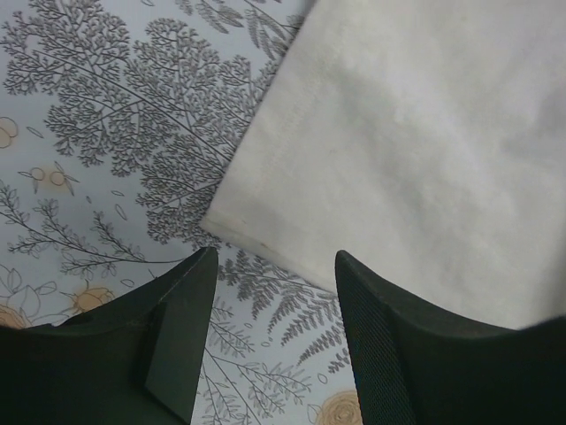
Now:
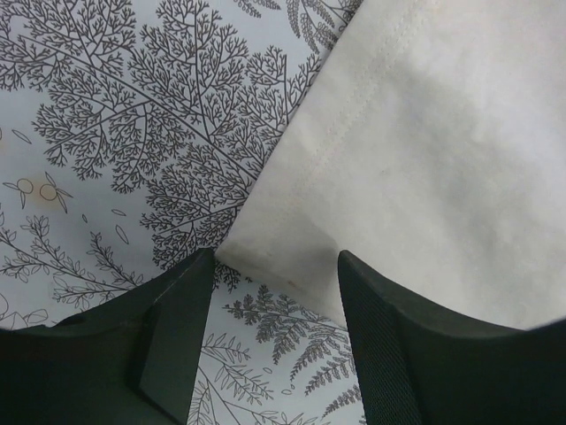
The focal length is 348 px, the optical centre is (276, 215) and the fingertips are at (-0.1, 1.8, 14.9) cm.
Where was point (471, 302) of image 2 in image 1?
[411, 256]
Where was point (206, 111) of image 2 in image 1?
[188, 107]
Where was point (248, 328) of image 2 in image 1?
[230, 289]
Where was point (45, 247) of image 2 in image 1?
[54, 226]
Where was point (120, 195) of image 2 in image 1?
[119, 178]
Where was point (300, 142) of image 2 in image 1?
[264, 130]
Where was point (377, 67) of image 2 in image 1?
[319, 69]
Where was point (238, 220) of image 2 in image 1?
[217, 195]
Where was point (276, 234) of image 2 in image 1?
[249, 204]
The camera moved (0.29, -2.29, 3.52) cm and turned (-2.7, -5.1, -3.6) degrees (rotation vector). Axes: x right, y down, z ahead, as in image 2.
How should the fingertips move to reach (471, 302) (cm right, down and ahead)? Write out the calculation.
In image 1: (411, 256)
Lens distortion: small
Without the rotation = (411, 256) rotated by (2.7, 5.1, 3.6) degrees = (445, 250)
Parallax in y = 250 - 302 = -52 px
Pixels from centre = 250 - 215 = 35 px
Depth = (focal length * move down - pixels from centre * move ahead) / parallax = (348 * (-2.29) - 35 * 3.52) / (-52) = (-796.92 - 123.2) / (-52) = -920.12 / (-52) = 17.7 cm
Right of the camera ~ 10.1 cm
Down from the camera ~ 4.5 cm
Offset = (right, down, depth) - fingertips = (10.1, 4.5, 17.7) - (-0.1, 1.8, 14.9) = (10.2, 2.7, 2.8) cm
Between the fingers? no
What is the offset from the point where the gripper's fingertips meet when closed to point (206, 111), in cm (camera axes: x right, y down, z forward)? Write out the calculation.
In image 1: (188, 107)
Lens distortion: small
Without the rotation = (188, 107) rotated by (2.7, 5.1, 3.6) degrees = (227, 86)
Parallax in y = 86 - 111 = -25 px
Pixels from centre = 86 - 215 = -129 px
Depth = (focal length * move down - pixels from centre * move ahead) / parallax = (348 * (-2.29) - (-129) * 3.52) / (-25) = (-796.92 - (-454.08)) / (-25) = -342.84 / (-25) = 13.7 cm
Right of the camera = (x - centre x) * depth / focal length = (206 - 276) * 13.7 / 348 = -2.8 cm
Down from the camera = (y - centre y) * depth / focal length = (111 - 215) * 13.7 / 348 = -4.1 cm
Offset = (right, down, depth) - fingertips = (-2.8, -4.1, 13.7) - (-0.1, 1.8, 14.9) = (-2.7, -5.9, -1.2) cm
Between the fingers? no
